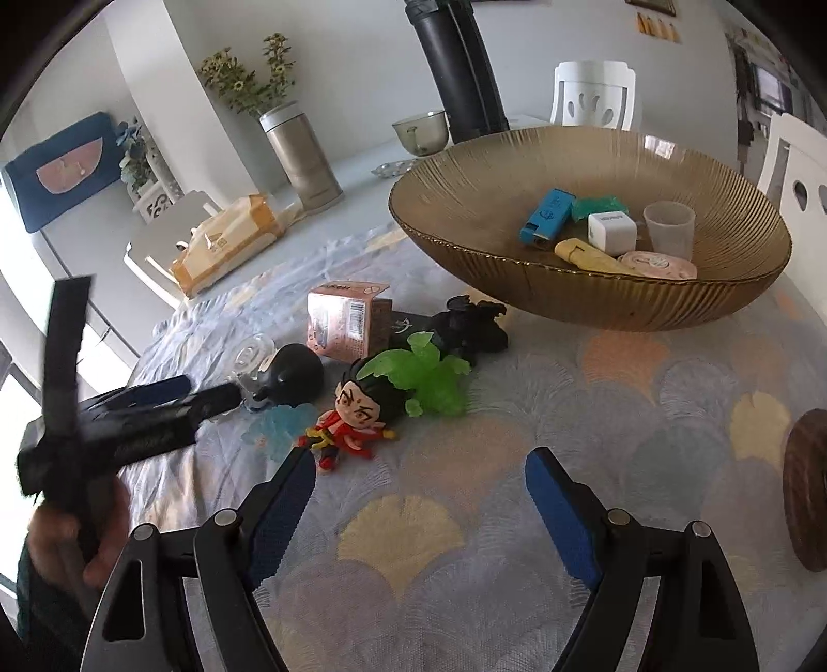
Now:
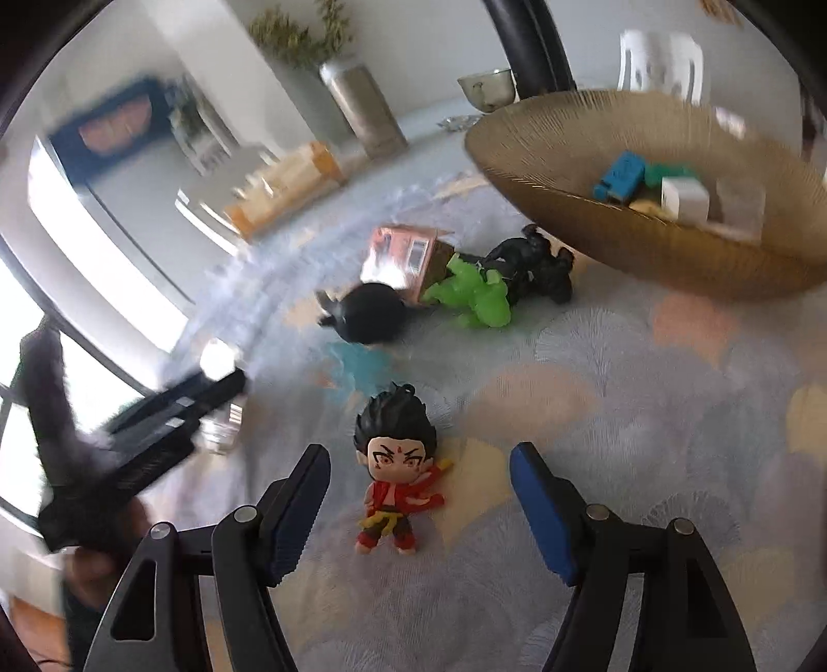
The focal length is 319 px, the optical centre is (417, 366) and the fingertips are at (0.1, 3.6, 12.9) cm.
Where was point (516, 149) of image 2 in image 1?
[442, 198]
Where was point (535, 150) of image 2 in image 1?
[462, 196]
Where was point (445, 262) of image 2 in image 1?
[387, 326]
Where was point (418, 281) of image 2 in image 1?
[363, 347]
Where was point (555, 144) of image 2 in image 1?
[482, 189]
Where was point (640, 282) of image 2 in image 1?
[567, 324]
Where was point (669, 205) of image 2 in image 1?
[596, 241]
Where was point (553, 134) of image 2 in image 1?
[480, 179]
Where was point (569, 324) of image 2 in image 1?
[499, 374]
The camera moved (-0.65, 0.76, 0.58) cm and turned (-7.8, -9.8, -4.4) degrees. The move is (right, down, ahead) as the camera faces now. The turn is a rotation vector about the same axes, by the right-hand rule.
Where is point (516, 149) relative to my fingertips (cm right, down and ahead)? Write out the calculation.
Match in image 1: (442, 198)
Lens distortion: too large to triangulate
Depth by eye ≈ 18.3 cm
Right of the camera ≈ 7.2 cm
Down from the camera ≈ -15.8 cm
From the fingertips = (right, down, depth) - fingertips = (7.2, -15.8, 18.3) - (0.1, 3.6, 12.9) = (7.1, -19.4, 5.4) cm
Would closing now pinch that exact spot? no
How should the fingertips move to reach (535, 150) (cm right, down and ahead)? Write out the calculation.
Match in image 1: (462, 196)
Lens distortion: too large to triangulate
Depth by eye ≈ 19.1 cm
Right of the camera ≈ 9.1 cm
Down from the camera ≈ -16.7 cm
From the fingertips = (right, down, depth) - fingertips = (9.1, -16.7, 19.1) - (0.1, 3.6, 12.9) = (9.0, -20.3, 6.2) cm
Would closing now pinch that exact spot? no
